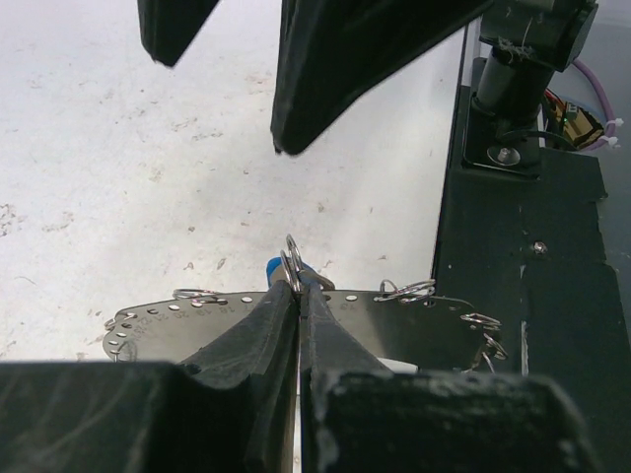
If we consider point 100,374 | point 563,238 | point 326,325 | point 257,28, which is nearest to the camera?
point 100,374

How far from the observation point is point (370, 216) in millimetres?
361

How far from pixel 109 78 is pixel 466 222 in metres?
0.42

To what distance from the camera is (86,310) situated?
0.30 meters

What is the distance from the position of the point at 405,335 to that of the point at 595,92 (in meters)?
0.47

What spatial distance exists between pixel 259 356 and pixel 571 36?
1.226 feet

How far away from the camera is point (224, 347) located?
0.09 metres

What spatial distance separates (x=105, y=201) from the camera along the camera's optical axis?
36.7cm

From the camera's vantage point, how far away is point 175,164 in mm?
398

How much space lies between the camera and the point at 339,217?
0.36 meters

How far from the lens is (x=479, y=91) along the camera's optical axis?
0.43 m

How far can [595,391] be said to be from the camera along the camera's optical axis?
0.27 m

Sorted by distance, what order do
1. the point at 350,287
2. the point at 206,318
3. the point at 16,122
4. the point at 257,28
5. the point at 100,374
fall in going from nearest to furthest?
the point at 100,374
the point at 206,318
the point at 350,287
the point at 16,122
the point at 257,28

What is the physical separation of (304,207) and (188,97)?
0.21 m

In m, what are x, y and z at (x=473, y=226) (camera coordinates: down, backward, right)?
(-0.009, -0.355, 0.132)

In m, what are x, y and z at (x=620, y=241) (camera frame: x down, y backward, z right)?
(0.004, -0.348, 0.250)

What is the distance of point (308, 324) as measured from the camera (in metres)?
0.10

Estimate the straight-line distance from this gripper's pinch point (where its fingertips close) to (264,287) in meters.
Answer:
0.17

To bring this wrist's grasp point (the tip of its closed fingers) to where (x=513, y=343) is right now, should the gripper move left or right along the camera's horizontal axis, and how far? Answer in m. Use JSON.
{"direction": "right", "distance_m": 0.141}

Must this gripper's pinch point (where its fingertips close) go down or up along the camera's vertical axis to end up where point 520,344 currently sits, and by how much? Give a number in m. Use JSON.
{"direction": "down", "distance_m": 0.055}

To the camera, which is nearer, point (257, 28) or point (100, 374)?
point (100, 374)

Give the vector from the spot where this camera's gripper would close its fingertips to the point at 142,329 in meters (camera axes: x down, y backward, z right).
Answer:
(0.019, -0.023, -0.065)

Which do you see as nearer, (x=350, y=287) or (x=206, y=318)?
(x=206, y=318)

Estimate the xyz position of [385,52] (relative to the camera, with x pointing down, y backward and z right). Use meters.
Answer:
(-0.054, -0.125, 0.021)

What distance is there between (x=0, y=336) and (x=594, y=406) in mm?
392

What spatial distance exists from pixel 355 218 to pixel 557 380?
0.609 feet

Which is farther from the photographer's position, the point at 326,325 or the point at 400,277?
the point at 400,277
